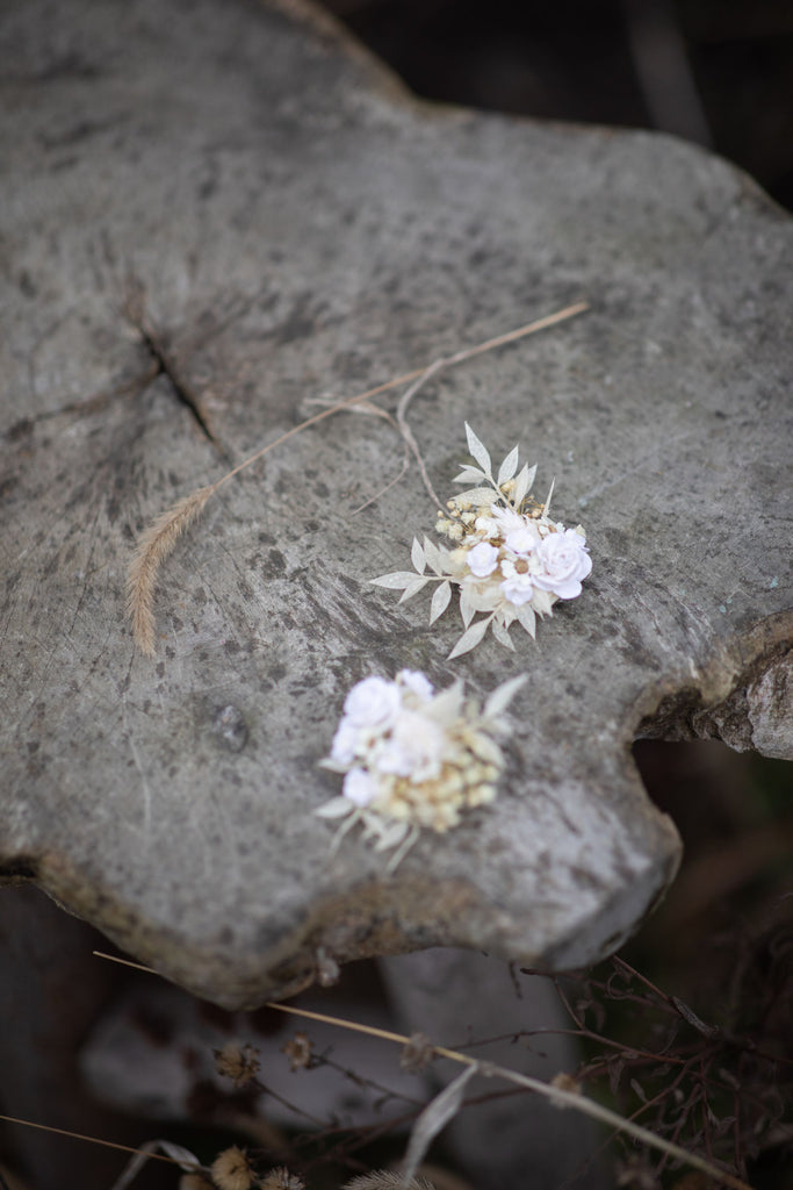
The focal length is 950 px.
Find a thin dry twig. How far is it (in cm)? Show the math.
Position in the image: (199, 497)
Opposite edges: (128, 583), (581, 301)
Apparent span = sqrt((581 - 128)**2 + (583 - 301)**2) = 534 px
Actual span ~ 17.8 cm
Depth = focal length * actual span / apparent span = 950 * 17.8 / 534 = 31.7 cm
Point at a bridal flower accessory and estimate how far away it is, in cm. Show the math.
Position in the image: (496, 553)
Opposite edges: (451, 656), (534, 467)
Apparent span = sqrt((534 - 451)**2 + (656 - 467)**2) = 206 px
Actual span ~ 6.6 cm
Depth = focal length * actual span / apparent span = 950 * 6.6 / 206 = 30.4 cm
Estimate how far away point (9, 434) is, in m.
0.364
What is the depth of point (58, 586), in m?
0.321
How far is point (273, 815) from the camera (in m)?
0.270
